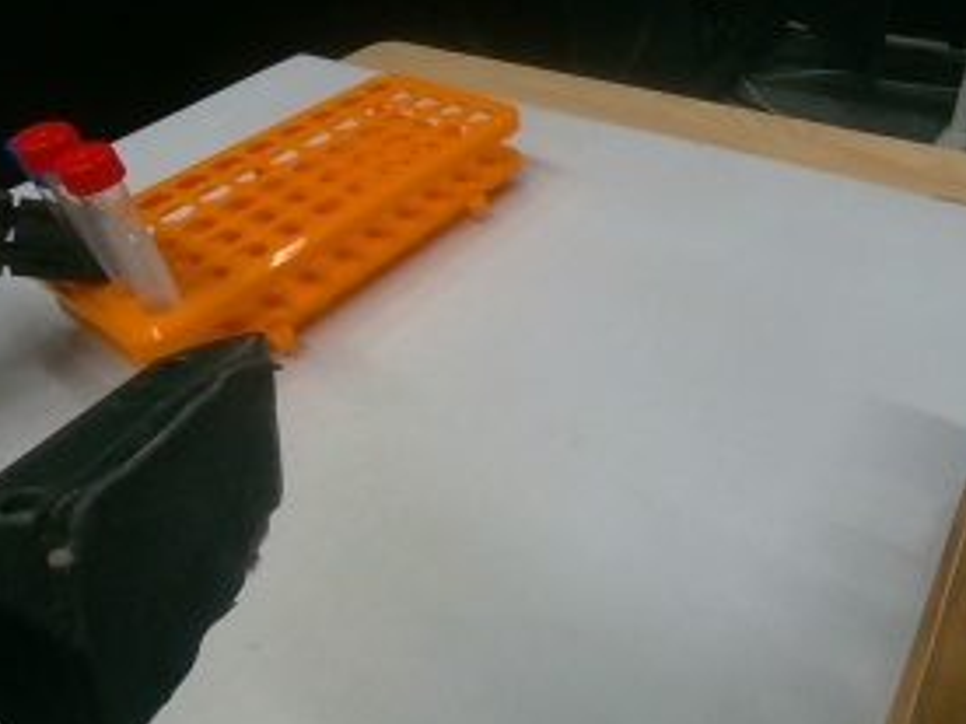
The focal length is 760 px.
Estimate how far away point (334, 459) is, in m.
0.311
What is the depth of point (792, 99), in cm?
190.2
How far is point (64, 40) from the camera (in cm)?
105.0
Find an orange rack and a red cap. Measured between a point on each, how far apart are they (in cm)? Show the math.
Orange rack: at (292, 211), depth ≈ 37.3 cm
Red cap: at (92, 173), depth ≈ 27.2 cm
Offset in the image plane ≈ 3.6 cm
Depth offset = 37.3 - 27.2 = 10.1 cm
Straight-line distance = √(offset in the image plane² + depth offset²) = √(3.6² + 10.1²) = 10.7 cm
